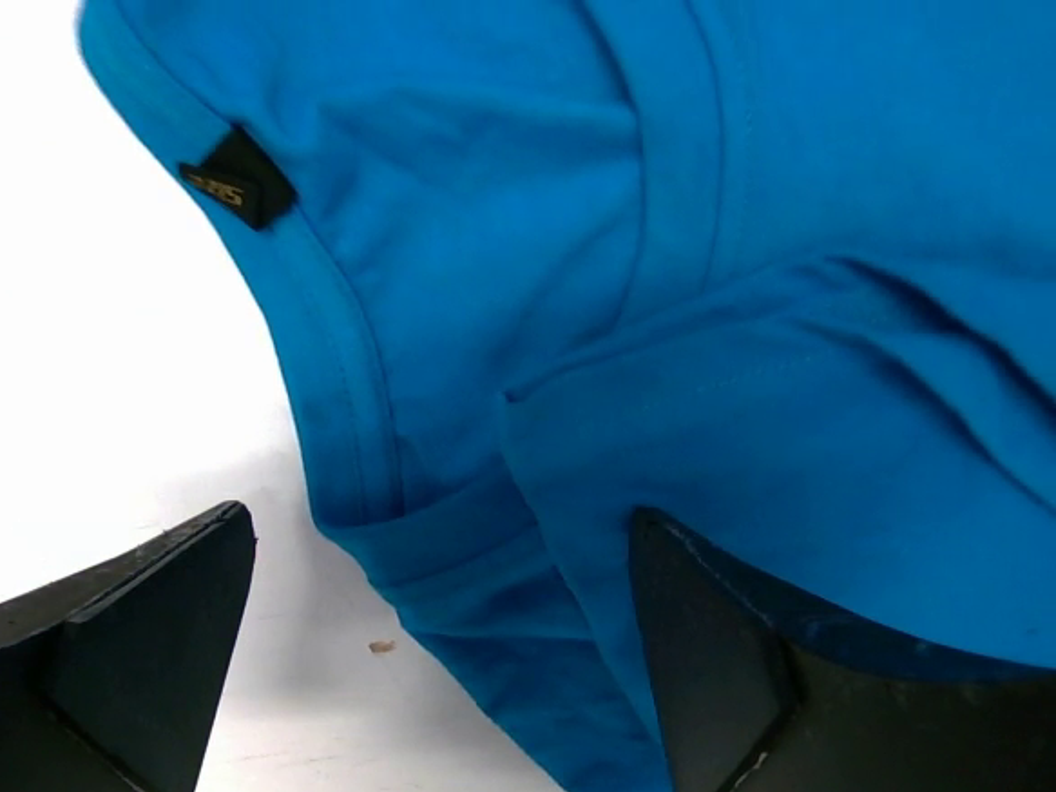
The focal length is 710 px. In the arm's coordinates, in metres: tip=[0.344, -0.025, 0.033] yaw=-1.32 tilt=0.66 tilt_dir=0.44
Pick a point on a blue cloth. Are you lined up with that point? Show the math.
Blue cloth: at (707, 261)
Where the gripper would land if it went straight down: (447, 503)
Gap right in the picture ~ 0.053 m
Gap up in the picture ~ 0.054 m
Picture right, in the arm's axes = (cos(yaw), sin(yaw)) = (cos(-1.32), sin(-1.32)) = (0.248, -0.969)
Picture up, in the arm's axes = (-sin(yaw), cos(yaw)) = (0.969, 0.248)
Move = gap right * picture right + gap up * picture up = 0.053 * (0.248, -0.969) + 0.054 * (0.969, 0.248) = (0.065, -0.038) m
Goal = tip + move = (0.344, -0.025) + (0.065, -0.038) = (0.409, -0.063) m
Distance to move = sqrt(0.065**2 + (-0.038)**2) = 0.075 m
Lined up (within 0.02 m)? 0.075 >= 0.02, so no
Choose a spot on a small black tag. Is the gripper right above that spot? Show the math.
Small black tag: at (236, 176)
Where the gripper would land if it went straight down: (447, 503)
Gap right in the picture ~ -0.037 m
Gap up in the picture ~ 0.069 m
Picture right, in the arm's axes = (cos(yaw), sin(yaw)) = (cos(-1.32), sin(-1.32)) = (0.248, -0.969)
Picture up, in the arm's axes = (-sin(yaw), cos(yaw)) = (0.969, 0.248)
Move = gap right * picture right + gap up * picture up = -0.037 * (0.248, -0.969) + 0.069 * (0.969, 0.248) = (0.058, 0.053) m
Goal = tip + move = (0.344, -0.025) + (0.058, 0.053) = (0.402, 0.028) m
Distance to move = sqrt(0.058**2 + 0.053**2) = 0.079 m
Lined up (within 0.02 m)? 0.079 >= 0.02, so no
